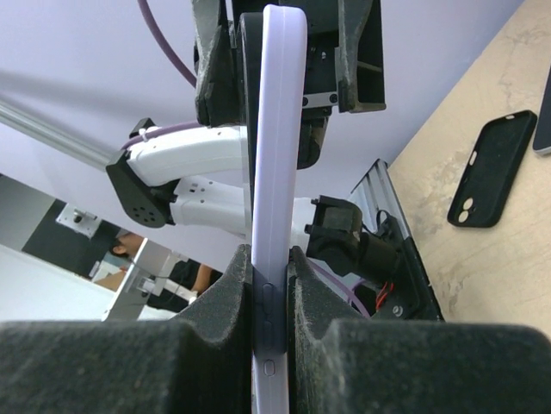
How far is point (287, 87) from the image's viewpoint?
10.0cm

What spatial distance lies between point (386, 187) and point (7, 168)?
104.7 centimetres

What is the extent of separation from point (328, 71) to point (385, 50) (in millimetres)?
469

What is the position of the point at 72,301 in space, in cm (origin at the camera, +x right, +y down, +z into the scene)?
(-150.5, 70.0, 274.1)

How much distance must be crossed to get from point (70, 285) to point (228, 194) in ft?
9.243

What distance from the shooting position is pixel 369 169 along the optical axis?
0.795 metres

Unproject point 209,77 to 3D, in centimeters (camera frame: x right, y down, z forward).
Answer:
(-3.3, -6.4, 18.6)

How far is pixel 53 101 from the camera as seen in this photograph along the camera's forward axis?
0.760 meters

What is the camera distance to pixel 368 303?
557 millimetres

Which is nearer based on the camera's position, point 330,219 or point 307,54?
point 307,54

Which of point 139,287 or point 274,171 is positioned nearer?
point 274,171

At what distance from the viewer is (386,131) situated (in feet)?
2.425

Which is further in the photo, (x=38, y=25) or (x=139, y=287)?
(x=139, y=287)

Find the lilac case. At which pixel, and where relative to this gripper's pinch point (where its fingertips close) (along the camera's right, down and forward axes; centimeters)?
[275, 172], offset (0.2, -2.7, -4.3)

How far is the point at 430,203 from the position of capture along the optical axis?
552mm

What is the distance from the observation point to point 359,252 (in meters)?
0.507

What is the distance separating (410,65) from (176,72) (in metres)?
0.426

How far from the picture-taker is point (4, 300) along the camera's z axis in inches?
100.90
